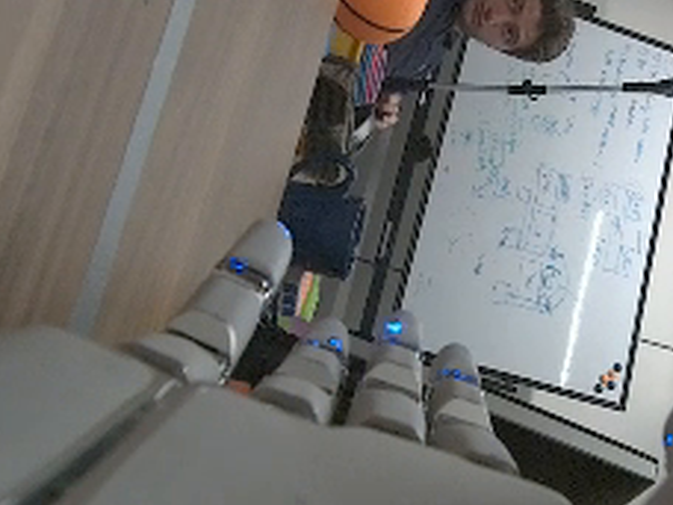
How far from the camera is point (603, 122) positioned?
2.022 meters

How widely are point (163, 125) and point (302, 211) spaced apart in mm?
365

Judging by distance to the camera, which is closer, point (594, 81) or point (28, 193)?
point (28, 193)

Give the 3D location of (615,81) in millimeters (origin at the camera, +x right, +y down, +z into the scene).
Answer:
(934, -539, 2054)

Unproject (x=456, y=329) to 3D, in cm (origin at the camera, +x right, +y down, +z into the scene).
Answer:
(37.0, 21.7, 196.4)

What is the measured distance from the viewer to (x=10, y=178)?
22.0cm

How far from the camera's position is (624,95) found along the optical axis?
203.1 centimetres

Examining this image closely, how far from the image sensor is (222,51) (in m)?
0.347

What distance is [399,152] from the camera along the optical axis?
2.065 meters

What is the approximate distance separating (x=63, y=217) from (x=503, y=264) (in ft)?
6.016

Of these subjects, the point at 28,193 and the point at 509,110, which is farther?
the point at 509,110

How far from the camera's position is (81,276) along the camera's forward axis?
0.272 metres

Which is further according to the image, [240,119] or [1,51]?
[240,119]

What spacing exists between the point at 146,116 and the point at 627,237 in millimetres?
1955

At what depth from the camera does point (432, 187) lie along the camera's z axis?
203.1 cm

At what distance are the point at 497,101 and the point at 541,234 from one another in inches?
16.64

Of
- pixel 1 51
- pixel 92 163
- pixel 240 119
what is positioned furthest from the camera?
pixel 240 119

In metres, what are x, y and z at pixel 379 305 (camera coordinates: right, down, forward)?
(0.144, 0.150, 2.017)

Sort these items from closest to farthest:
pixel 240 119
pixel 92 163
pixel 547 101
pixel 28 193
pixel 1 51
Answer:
pixel 1 51 → pixel 28 193 → pixel 92 163 → pixel 240 119 → pixel 547 101

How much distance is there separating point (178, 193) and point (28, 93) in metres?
0.123

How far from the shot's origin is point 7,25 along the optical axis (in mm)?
202

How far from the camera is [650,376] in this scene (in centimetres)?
210.9

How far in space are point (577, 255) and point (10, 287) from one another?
193.6cm
